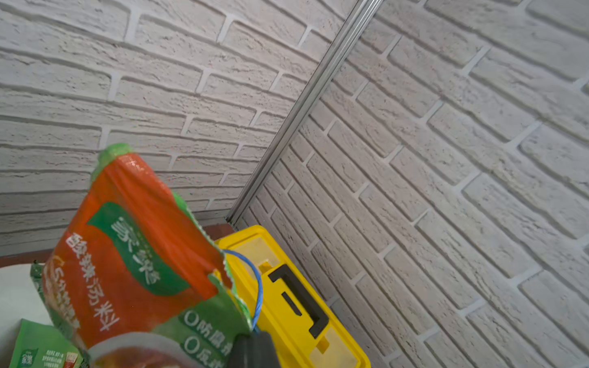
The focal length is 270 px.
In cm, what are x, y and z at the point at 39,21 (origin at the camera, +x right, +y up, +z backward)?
(-31.4, 18.8, -29.4)

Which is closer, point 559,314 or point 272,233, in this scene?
point 559,314

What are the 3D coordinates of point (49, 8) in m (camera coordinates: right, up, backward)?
(-0.297, 0.201, -0.292)

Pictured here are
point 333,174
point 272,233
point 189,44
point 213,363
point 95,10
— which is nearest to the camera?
point 213,363

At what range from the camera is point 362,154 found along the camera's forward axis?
634 millimetres

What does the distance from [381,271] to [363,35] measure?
0.479m

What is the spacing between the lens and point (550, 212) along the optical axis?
46.6 centimetres

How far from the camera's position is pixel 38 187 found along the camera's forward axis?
0.419m

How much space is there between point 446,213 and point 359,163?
18.7cm

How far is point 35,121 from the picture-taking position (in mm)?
357

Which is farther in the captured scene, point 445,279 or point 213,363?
point 445,279

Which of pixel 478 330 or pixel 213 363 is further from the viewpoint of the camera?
pixel 478 330

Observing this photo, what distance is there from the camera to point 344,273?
664 millimetres

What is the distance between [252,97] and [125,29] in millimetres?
284

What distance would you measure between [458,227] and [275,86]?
44.2cm

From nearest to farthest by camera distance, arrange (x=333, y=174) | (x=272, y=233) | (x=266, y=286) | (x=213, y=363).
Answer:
(x=213, y=363)
(x=266, y=286)
(x=333, y=174)
(x=272, y=233)

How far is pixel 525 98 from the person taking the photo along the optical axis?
479 mm

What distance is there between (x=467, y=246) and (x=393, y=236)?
121 millimetres

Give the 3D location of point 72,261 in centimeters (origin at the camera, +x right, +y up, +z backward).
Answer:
(-10.5, -3.4, -11.4)

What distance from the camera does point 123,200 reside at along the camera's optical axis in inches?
4.17

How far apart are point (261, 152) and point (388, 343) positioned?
1.663 feet

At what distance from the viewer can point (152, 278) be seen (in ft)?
0.342

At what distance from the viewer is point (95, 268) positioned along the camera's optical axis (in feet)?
0.365
